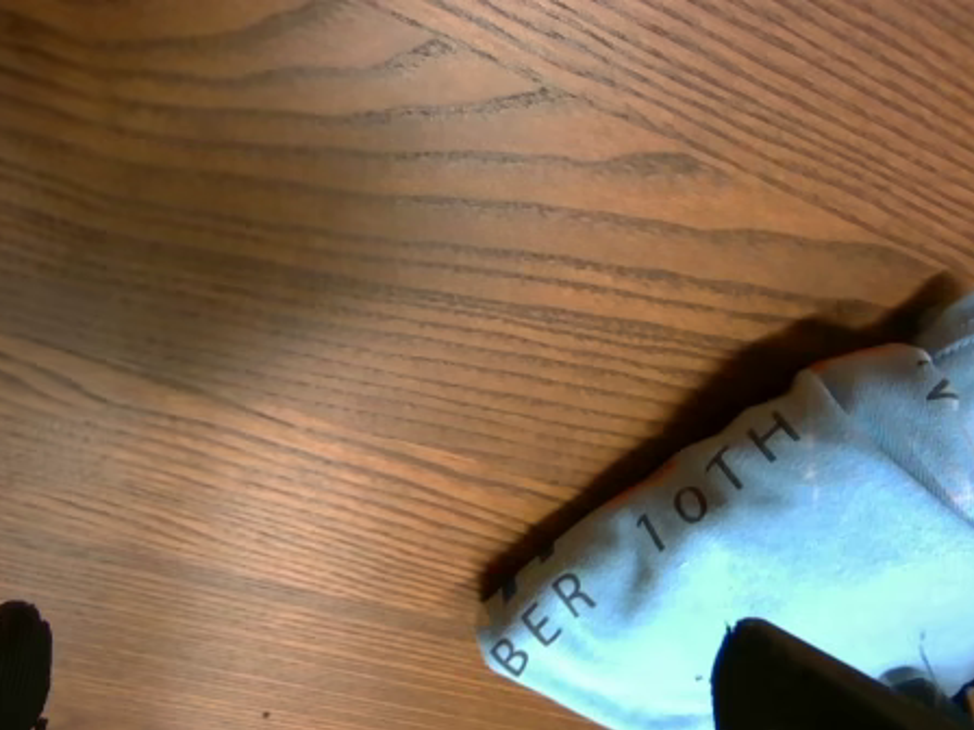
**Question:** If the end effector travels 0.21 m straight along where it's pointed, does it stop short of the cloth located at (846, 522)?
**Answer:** Nope.

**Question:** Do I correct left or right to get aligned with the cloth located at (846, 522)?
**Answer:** right

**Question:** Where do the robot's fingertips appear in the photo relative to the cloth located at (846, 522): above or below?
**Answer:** Below.

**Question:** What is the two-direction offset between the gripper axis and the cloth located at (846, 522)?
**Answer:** Right by 0.150 m, down by 0.066 m.

